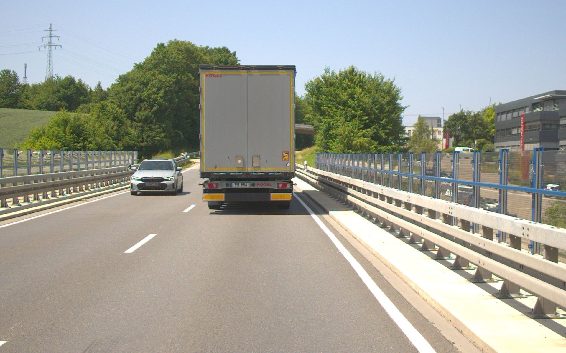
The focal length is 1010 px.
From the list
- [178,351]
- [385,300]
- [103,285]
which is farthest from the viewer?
[103,285]

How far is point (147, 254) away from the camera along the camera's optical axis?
52.8 ft

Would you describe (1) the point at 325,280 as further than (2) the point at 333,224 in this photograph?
No

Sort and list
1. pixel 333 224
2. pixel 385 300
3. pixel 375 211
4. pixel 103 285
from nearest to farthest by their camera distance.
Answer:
pixel 385 300 → pixel 103 285 → pixel 333 224 → pixel 375 211

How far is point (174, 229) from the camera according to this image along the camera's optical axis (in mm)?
21113

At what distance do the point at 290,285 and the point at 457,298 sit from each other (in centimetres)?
242

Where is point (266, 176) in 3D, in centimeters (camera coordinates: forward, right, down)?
(2974, -42, 10)

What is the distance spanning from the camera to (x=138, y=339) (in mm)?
8608

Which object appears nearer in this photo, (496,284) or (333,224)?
(496,284)

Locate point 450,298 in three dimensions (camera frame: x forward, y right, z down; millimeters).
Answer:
(10723, 1799, 1328)

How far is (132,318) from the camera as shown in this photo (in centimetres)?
989

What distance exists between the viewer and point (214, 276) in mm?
13255

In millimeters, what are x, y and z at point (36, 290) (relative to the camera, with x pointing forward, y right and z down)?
(11806, -2861, 1370)

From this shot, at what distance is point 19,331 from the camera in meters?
9.08

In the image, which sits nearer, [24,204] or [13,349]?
[13,349]

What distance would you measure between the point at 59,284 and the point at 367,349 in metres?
5.37

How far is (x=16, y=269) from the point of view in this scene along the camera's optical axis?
45.4 feet

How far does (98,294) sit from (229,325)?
2.60 meters

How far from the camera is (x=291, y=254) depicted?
16.3 metres

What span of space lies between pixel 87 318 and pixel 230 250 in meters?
7.07

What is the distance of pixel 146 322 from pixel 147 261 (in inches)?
213

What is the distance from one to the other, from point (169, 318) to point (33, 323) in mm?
1293

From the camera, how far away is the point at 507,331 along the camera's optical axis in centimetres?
872
